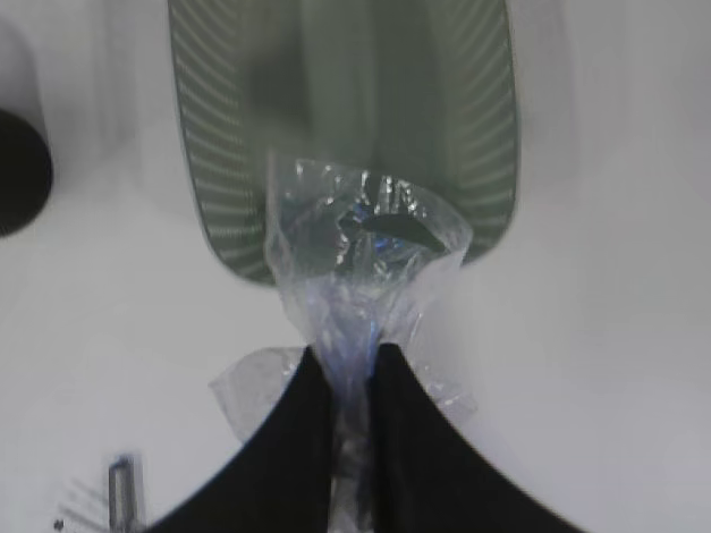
Q1. Find the depth of the green basket near (467, 129).
A1. 0.326 m

Q2. how about pixel (397, 409), is it farther than 0.04 m from the camera
A2. yep

Q3. camera to pixel (615, 289) distance pls
A3. 0.341 m

Q4. How far is pixel (691, 263) from the green basket near (467, 129)?
A4. 0.158 m

Q5. the camera and pixel (690, 330) more than 0.2 m apart?
A5. yep

Q6. What depth would a depth sensor at the camera report for pixel (691, 263)?
A6. 0.339 m

Q7. How far is pixel (587, 219) away from pixel (663, 49)?
A7. 0.113 m

